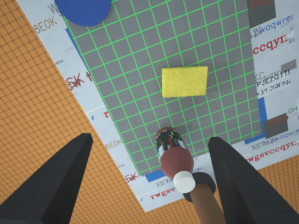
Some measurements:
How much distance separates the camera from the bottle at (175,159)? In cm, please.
25.1
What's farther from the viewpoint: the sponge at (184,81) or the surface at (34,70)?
surface at (34,70)
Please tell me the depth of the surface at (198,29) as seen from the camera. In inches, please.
11.5
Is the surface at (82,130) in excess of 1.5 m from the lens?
no
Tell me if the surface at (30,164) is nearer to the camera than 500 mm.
no
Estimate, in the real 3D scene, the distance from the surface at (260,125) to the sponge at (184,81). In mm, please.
237
